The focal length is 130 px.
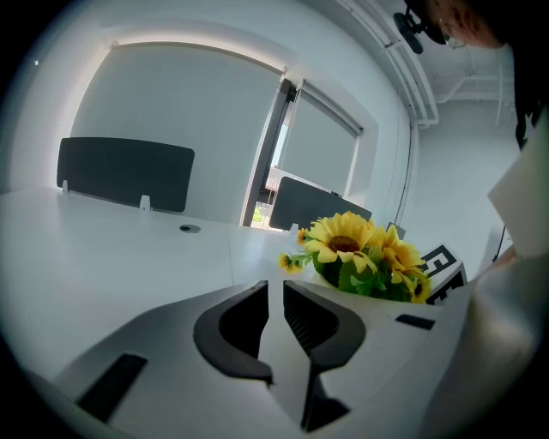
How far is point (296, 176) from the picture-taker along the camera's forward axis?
0.823 metres

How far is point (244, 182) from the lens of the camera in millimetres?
650

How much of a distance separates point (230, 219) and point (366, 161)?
1.132m

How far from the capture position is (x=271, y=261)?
1.064ft

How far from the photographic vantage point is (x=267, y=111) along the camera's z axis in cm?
58.4

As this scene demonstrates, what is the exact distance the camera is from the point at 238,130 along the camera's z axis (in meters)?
0.564

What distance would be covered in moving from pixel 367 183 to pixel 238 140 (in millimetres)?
974

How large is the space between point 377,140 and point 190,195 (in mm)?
1381

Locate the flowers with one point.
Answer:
(352, 245)

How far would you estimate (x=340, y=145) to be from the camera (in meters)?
0.891

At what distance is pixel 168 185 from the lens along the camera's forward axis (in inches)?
14.88

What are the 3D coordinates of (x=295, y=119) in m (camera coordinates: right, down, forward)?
(0.136, -0.642, 0.701)

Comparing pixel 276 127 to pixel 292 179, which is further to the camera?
pixel 276 127

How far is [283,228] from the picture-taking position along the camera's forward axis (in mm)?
589

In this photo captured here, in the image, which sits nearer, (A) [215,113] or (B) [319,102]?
(A) [215,113]

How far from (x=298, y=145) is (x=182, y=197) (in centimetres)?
72.7

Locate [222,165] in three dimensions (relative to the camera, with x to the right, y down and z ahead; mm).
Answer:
(-254, -265, 585)

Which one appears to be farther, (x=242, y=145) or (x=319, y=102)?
(x=319, y=102)
